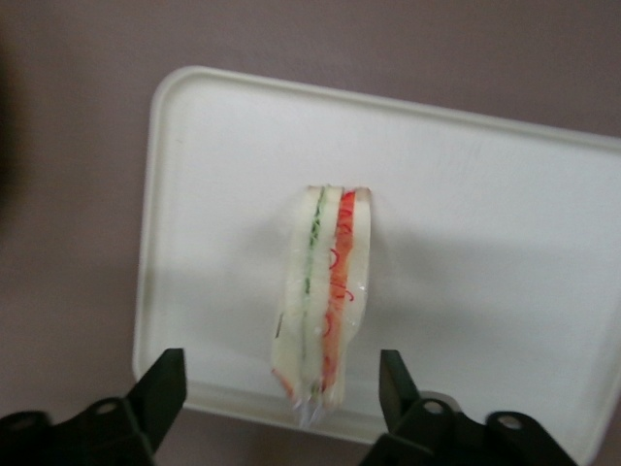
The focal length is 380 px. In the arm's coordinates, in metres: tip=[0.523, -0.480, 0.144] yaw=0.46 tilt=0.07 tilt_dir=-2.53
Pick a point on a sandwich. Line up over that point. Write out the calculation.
Sandwich: pixel (323, 295)
Going straight down, the gripper lands at: (298, 310)
Gap right in the picture ≈ 0.014 m
Gap up in the picture ≈ 0.009 m
Picture right, in the arm's axes = (cos(yaw), sin(yaw)) = (cos(0.46), sin(0.46)) = (0.896, 0.444)
Picture up, in the arm's axes = (-sin(yaw), cos(yaw)) = (-0.444, 0.896)
Move = gap right · picture right + gap up · picture up = 0.014 · (0.896, 0.444) + 0.009 · (-0.444, 0.896) = (0.009, 0.014) m
Target = tip + move = (0.523, -0.480) + (0.009, 0.014) = (0.532, -0.466) m
Length of the move = √(0.009² + 0.014²) = 0.017 m
Lined up before moving (within 0.02 m)? 0.017 < 0.02, so yes
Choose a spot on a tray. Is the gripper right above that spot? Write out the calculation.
Tray: pixel (467, 223)
Going straight down, the gripper lands at: (298, 310)
Gap right in the picture ≈ 0.118 m
Gap up in the picture ≈ 0.041 m
Picture right, in the arm's axes = (cos(yaw), sin(yaw)) = (cos(0.46), sin(0.46)) = (0.896, 0.444)
Picture up, in the arm's axes = (-sin(yaw), cos(yaw)) = (-0.444, 0.896)
Move = gap right · picture right + gap up · picture up = 0.118 · (0.896, 0.444) + 0.041 · (-0.444, 0.896) = (0.088, 0.089) m
Target = tip + move = (0.523, -0.480) + (0.088, 0.089) = (0.611, -0.391) m
Length of the move = √(0.088² + 0.089²) = 0.125 m
Lined up (within 0.02 m)? 0.125 ≥ 0.02, so no
